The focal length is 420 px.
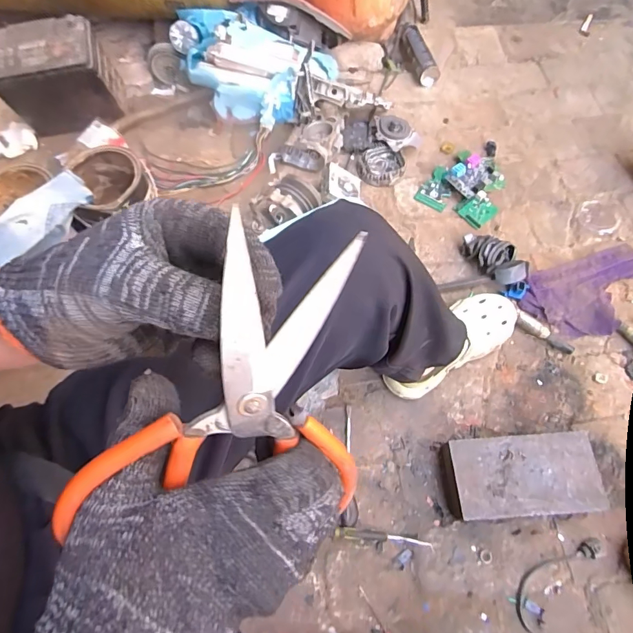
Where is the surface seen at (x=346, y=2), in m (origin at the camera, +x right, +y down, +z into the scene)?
(0.072, -0.747, 0.990)

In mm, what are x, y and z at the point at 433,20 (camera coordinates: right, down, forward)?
(325, -825, 1159)

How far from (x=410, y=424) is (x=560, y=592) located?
316 millimetres

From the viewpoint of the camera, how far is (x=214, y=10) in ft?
3.207

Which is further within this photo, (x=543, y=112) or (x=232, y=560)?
(x=543, y=112)

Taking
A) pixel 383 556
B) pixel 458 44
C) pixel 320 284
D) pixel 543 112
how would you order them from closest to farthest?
pixel 320 284 < pixel 383 556 < pixel 543 112 < pixel 458 44

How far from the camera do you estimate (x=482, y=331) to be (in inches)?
28.54

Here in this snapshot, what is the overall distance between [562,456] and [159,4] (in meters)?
1.270

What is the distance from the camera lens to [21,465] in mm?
337

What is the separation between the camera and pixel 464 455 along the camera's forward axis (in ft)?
2.157

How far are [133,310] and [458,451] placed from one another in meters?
0.608

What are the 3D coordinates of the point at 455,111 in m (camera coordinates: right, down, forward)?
(0.339, -0.500, 1.012)

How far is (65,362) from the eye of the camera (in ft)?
0.711

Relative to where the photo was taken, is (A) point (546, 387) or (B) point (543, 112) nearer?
(A) point (546, 387)

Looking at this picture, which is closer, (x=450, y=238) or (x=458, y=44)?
(x=450, y=238)

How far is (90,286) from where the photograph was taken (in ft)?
0.597

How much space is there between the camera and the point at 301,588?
64.5 centimetres

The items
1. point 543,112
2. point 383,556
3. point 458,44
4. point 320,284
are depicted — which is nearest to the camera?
point 320,284

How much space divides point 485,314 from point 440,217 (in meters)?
0.264

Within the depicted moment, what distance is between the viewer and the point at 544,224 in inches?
34.32

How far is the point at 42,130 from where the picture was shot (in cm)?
102.9

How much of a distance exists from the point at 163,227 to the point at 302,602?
652 mm

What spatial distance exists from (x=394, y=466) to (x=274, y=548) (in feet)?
1.843
